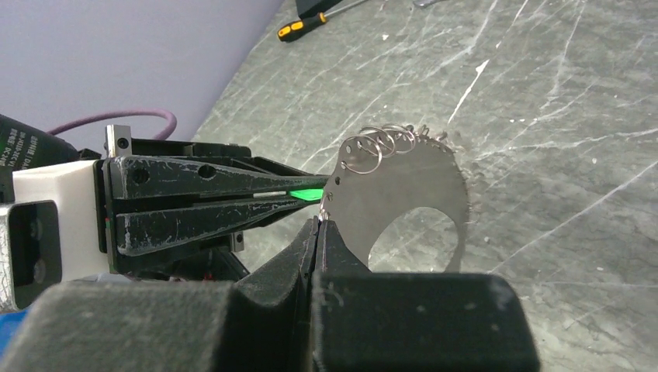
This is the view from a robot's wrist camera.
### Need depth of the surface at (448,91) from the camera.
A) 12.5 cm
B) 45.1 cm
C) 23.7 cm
B

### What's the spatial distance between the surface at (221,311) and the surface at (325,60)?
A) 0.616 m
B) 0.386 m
A

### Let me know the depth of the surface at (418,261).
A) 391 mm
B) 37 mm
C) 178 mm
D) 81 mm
A

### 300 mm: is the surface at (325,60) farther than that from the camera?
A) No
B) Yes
B

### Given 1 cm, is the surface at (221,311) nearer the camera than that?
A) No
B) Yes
A

